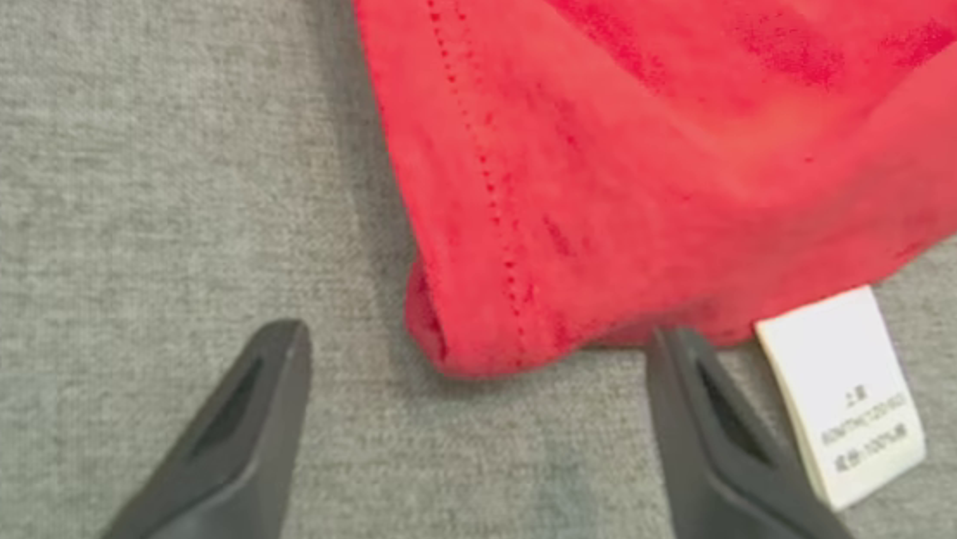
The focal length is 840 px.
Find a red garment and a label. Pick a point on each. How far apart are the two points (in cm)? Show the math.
Red garment: pixel (724, 78), depth ≈ 15.4 cm
Label: pixel (854, 415), depth ≈ 13.6 cm
Gap in the image plane ≈ 6.1 cm
Depth gap = 15.4 − 13.6 = 1.8 cm
Straight-line distance = √(gap in the image plane² + depth gap²) = √(6.1² + 1.8²) = 6.4 cm
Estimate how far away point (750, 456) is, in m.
0.09
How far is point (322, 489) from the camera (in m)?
0.11
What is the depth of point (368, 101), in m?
0.14
